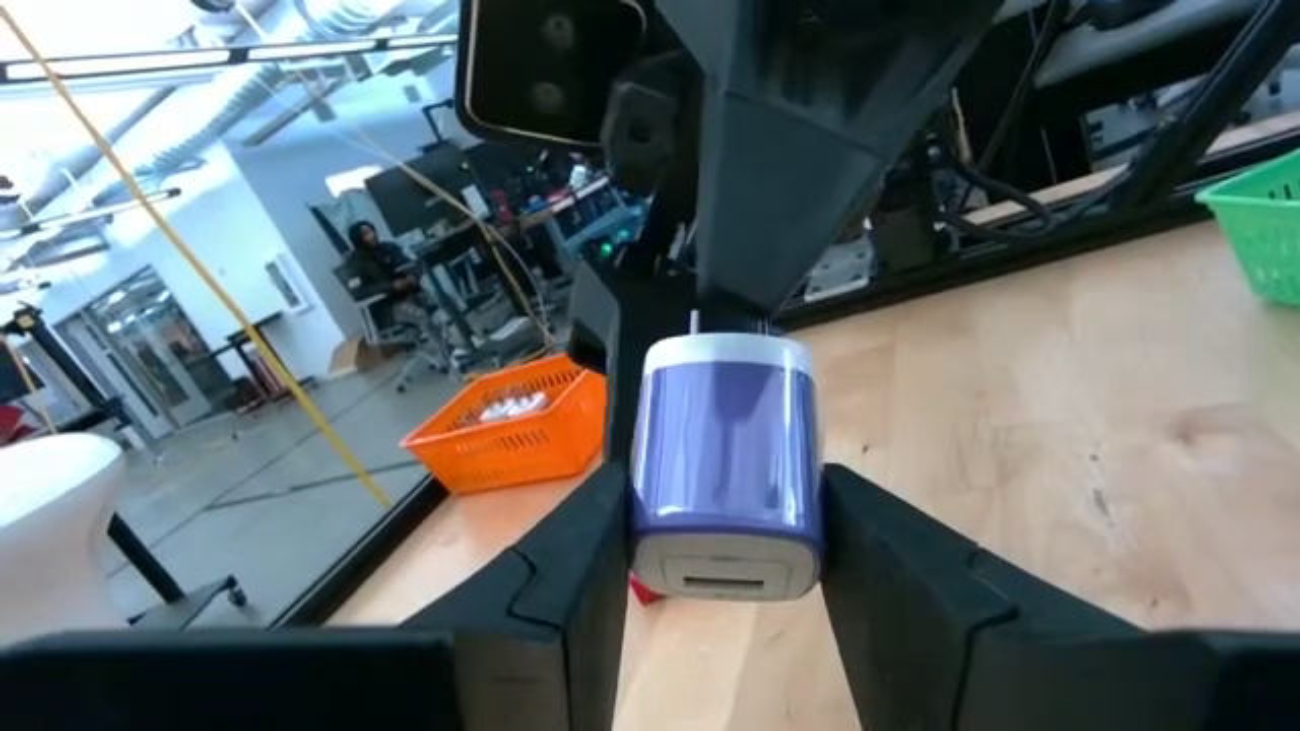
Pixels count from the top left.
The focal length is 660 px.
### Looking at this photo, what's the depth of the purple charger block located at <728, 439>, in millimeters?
approximately 93 mm

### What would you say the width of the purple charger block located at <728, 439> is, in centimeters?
approximately 2.7 cm

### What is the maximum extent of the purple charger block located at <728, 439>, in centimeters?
approximately 4.1 cm

